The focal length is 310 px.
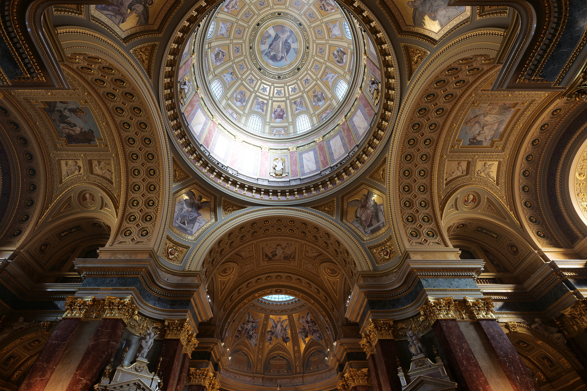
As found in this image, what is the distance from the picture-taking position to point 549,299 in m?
13.1

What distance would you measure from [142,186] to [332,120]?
40.6 feet

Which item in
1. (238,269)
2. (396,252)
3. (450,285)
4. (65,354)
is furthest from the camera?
(238,269)

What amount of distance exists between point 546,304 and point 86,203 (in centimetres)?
2072

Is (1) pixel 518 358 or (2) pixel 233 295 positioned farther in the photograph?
(2) pixel 233 295

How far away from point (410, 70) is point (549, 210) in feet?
29.7

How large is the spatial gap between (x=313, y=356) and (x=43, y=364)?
22.7 metres

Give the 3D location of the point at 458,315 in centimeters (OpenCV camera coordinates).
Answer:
(589, 430, 1131)

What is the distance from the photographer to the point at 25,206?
43.5 ft

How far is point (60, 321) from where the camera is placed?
1013cm

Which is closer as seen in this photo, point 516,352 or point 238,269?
point 516,352

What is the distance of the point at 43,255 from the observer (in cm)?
1376

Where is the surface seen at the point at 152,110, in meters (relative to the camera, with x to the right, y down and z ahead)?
(-5.90, -3.58, 12.51)

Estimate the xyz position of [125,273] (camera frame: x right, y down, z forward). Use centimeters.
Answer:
(-657, 305, 1171)

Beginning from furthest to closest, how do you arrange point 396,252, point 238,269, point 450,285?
point 238,269, point 396,252, point 450,285

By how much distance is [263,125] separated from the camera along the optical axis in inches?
889

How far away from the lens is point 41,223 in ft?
43.2

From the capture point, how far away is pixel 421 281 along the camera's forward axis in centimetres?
1241

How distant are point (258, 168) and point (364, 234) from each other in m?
7.83

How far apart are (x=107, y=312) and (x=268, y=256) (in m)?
10.6

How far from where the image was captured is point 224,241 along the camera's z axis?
53.7ft

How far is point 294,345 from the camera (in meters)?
28.4
